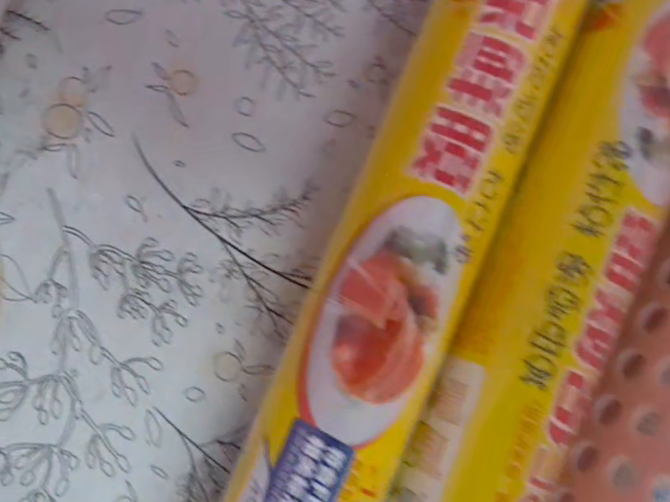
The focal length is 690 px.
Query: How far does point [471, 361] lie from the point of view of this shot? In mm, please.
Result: 221 mm
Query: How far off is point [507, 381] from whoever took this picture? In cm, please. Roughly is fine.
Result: 22 cm
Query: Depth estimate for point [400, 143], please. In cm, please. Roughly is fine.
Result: 21 cm
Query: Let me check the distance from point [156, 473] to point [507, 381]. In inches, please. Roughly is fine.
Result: 4 in
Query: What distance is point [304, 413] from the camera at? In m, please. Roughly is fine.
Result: 0.20 m
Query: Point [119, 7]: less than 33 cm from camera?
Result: yes
